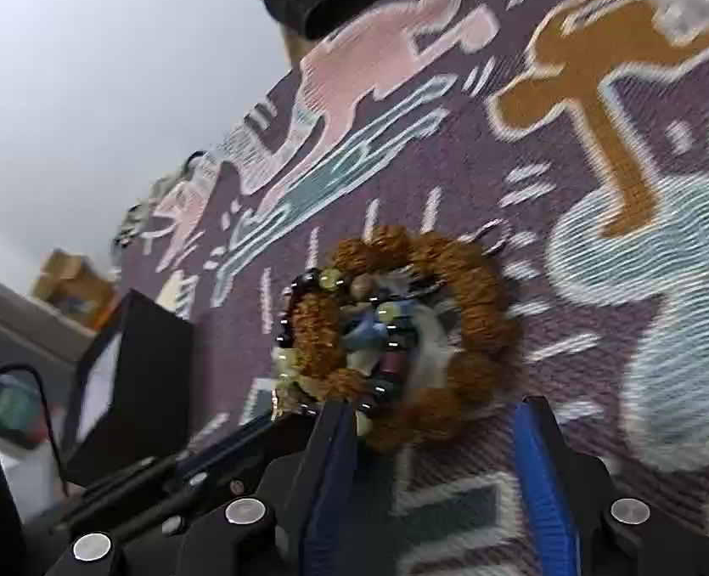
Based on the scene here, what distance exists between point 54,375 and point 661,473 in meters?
3.310

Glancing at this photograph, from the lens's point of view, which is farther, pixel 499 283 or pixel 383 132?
pixel 383 132

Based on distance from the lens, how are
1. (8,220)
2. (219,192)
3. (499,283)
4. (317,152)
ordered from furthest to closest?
1. (8,220)
2. (219,192)
3. (317,152)
4. (499,283)

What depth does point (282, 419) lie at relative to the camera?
0.601 ft

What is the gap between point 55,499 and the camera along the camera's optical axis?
4.417ft

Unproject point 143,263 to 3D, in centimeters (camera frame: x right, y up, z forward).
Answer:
(-25.3, 2.8, 59.2)

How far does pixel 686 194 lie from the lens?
15.5cm

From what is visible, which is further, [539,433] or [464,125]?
[464,125]

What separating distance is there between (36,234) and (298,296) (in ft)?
8.697

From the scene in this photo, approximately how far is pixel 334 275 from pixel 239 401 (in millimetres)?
134

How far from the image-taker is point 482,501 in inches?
6.20

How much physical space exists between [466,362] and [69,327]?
2888 mm

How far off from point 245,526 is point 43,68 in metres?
2.164

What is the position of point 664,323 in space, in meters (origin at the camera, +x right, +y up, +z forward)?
(0.095, -0.011, 0.141)

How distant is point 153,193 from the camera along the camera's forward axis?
1950mm

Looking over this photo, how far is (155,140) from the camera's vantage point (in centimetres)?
192.1

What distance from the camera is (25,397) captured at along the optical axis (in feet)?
10.454

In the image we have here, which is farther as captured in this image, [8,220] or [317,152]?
[8,220]

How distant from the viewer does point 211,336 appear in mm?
368

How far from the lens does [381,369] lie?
171 mm

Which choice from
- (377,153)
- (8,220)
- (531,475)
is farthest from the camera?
(8,220)

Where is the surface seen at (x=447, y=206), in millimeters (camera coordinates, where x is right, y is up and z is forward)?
(45, 40, 250)

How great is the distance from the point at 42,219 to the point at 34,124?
556 millimetres
